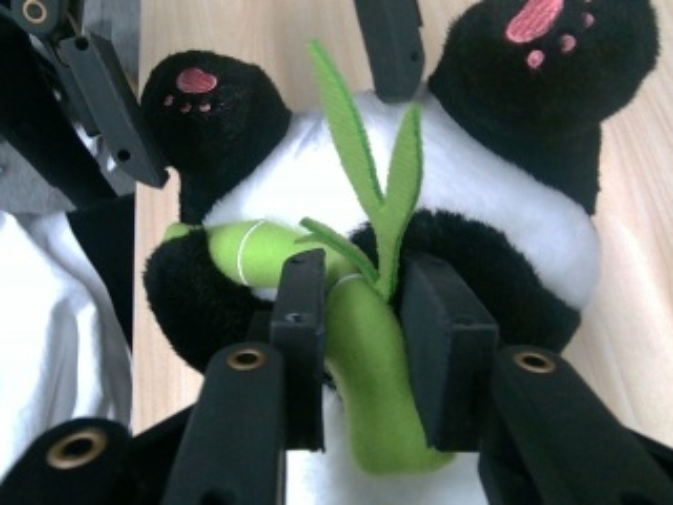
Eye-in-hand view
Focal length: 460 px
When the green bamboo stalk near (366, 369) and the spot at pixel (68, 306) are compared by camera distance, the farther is the spot at pixel (68, 306).
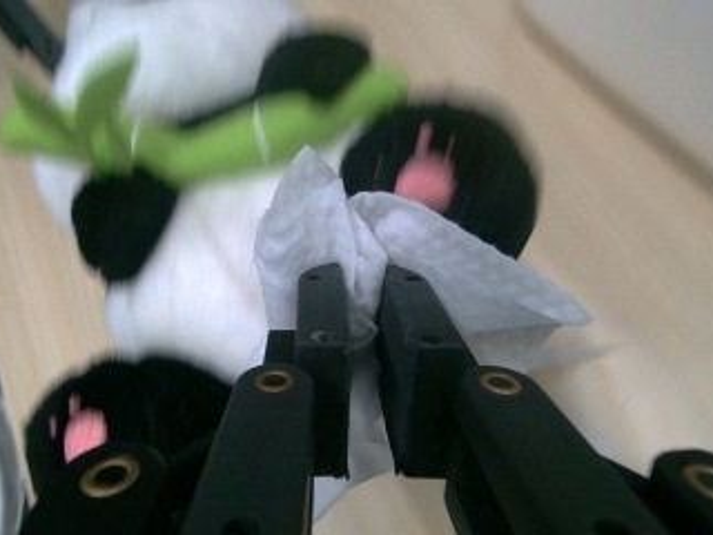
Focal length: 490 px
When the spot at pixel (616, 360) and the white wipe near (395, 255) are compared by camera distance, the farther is the spot at pixel (616, 360).
